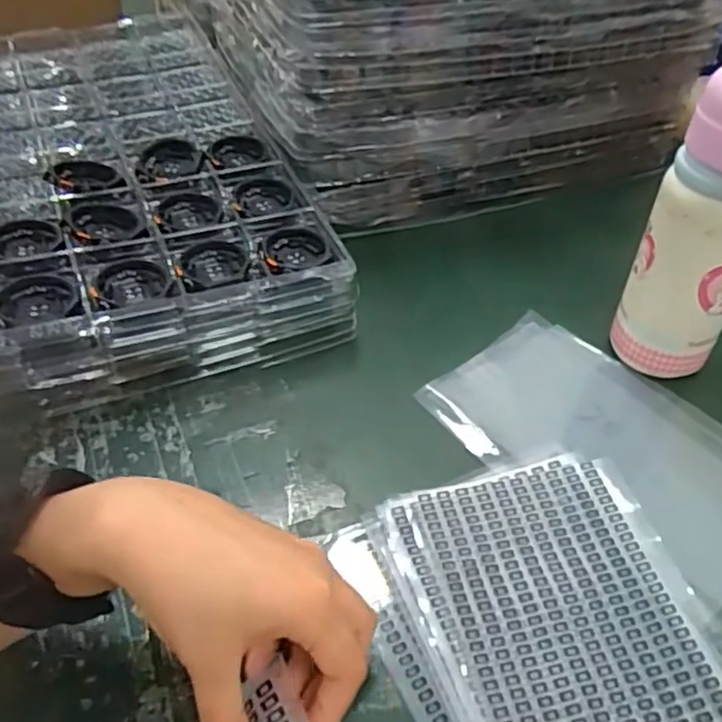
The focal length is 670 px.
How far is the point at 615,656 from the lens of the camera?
338mm

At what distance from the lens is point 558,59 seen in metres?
0.588

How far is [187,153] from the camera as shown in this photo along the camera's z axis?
22.39 inches

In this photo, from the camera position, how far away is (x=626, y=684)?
1.076 feet

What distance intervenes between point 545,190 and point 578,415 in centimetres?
30.0

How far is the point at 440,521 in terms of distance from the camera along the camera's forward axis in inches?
15.40

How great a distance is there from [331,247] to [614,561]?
0.947 ft

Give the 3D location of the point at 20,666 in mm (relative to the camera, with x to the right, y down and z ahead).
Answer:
(-166, 150, 336)

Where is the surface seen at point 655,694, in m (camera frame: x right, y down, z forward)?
(0.148, 0.167, 0.325)

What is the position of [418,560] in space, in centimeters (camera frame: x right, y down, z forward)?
(3.3, 11.2, 37.4)

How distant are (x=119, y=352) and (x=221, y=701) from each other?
0.233 metres

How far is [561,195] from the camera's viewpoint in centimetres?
67.6

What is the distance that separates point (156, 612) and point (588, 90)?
587mm

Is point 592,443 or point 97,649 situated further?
point 592,443

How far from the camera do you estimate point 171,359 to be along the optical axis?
454 mm

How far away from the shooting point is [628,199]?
69.6 cm

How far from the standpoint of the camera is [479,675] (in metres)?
0.329

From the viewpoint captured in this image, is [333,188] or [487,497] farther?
[333,188]

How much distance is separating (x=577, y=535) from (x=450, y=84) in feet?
1.269

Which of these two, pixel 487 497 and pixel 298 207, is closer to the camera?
pixel 487 497

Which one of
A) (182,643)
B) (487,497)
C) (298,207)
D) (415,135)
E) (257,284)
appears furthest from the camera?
(415,135)

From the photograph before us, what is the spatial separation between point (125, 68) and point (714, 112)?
552 mm

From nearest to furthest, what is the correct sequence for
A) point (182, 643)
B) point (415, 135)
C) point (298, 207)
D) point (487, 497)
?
point (182, 643) → point (487, 497) → point (298, 207) → point (415, 135)
